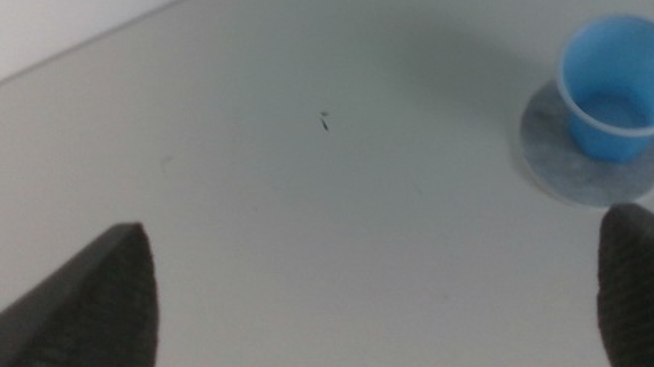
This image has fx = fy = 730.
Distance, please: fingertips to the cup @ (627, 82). 37.7 centimeters
